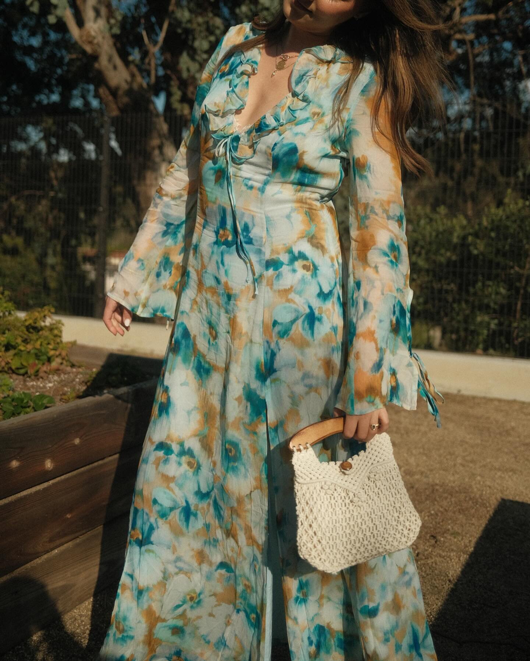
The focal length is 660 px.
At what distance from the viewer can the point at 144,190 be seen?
8.06 m

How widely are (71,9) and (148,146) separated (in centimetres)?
241

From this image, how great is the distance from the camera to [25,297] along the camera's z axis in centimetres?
827

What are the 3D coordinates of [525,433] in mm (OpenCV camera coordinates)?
(1983, 783, 5004)

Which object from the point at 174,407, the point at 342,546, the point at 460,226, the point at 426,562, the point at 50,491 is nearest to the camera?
the point at 342,546

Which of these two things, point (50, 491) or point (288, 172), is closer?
point (288, 172)

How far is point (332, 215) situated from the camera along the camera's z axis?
166 centimetres

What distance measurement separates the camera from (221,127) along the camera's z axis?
1.63 meters

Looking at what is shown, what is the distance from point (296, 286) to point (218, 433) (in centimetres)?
44

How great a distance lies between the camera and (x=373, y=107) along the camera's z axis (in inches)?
60.2

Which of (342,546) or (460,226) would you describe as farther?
(460,226)

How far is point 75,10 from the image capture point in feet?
28.1

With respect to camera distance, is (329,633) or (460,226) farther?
(460,226)

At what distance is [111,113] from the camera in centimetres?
870

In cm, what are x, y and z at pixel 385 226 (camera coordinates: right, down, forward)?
(27, -24, 148)

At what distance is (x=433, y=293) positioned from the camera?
6852 mm

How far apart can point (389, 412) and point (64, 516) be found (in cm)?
380

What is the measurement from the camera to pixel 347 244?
25.8ft

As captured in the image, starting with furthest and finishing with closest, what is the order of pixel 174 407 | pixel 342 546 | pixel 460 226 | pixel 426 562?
pixel 460 226 > pixel 426 562 > pixel 174 407 > pixel 342 546

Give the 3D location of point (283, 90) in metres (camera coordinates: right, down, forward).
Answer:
(0.05, -0.60, 1.65)

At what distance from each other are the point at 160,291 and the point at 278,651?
1.22 m

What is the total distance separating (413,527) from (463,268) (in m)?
5.57

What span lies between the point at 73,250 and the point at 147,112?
196 centimetres
